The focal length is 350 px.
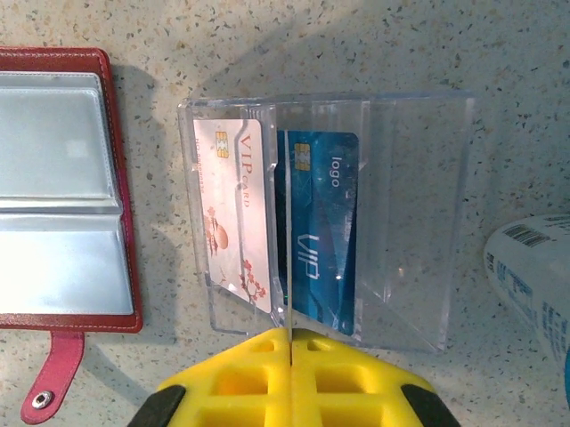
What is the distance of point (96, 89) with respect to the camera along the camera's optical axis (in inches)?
6.49

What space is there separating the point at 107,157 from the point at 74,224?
0.043 meters

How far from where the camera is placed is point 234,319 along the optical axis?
0.213 metres

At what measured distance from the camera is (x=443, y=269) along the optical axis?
0.199m

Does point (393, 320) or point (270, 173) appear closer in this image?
point (270, 173)

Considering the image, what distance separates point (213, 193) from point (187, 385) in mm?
107

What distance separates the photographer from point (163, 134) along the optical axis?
180mm

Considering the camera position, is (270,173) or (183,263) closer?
(270,173)

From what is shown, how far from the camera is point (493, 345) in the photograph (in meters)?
0.214

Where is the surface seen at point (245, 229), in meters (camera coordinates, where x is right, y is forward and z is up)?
(-0.018, 0.151, -0.005)

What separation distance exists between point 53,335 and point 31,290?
37 millimetres

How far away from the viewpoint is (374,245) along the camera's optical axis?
7.69 inches

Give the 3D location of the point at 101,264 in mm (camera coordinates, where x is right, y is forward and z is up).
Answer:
(-103, 193, -27)

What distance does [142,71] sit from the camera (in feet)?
0.560

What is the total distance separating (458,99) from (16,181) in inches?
9.01

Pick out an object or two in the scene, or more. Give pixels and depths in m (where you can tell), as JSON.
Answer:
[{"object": "clear tray", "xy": [410, 222]}, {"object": "blue card", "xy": [322, 231], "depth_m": 0.143}, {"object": "pinkish-white card", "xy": [233, 213], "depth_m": 0.154}]

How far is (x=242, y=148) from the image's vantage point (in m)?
0.141

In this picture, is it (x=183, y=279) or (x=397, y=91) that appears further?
(x=183, y=279)
